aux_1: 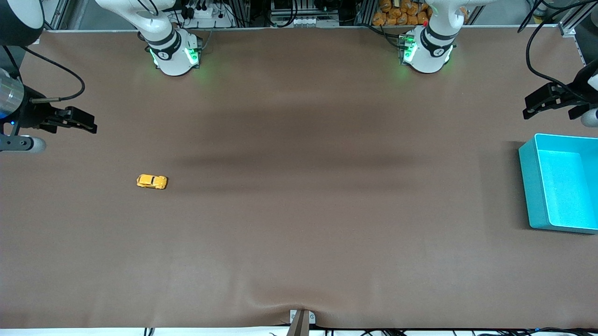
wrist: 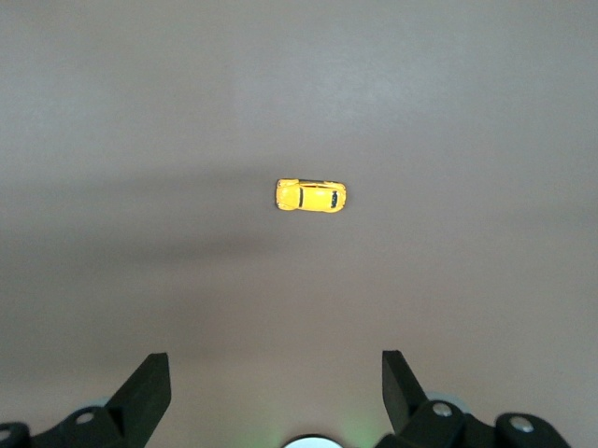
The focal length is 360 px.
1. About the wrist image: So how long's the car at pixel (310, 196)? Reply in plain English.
close to 108 mm
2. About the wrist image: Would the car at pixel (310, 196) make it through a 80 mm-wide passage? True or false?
True
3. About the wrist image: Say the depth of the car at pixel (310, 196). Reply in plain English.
541 mm.
